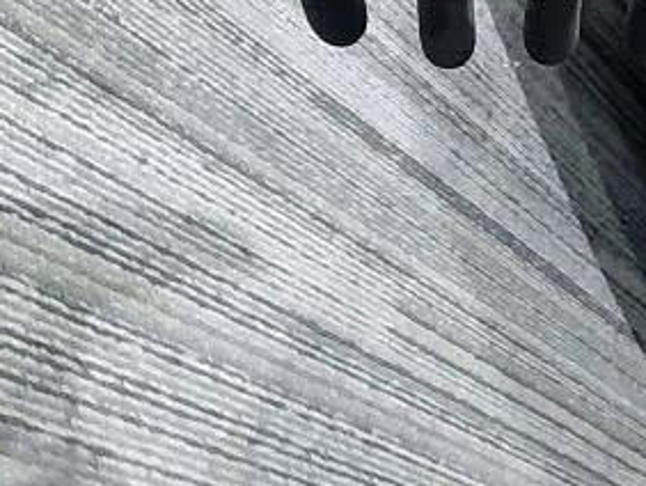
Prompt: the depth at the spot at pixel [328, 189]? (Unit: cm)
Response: approx. 39.6 cm

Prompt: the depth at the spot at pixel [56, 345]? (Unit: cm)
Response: approx. 30.1 cm

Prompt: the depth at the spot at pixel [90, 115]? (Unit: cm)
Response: approx. 32.8 cm

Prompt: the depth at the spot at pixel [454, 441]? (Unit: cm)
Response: approx. 41.1 cm

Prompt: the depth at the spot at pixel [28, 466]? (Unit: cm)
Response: approx. 28.7 cm

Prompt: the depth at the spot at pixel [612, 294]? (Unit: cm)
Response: approx. 54.2 cm

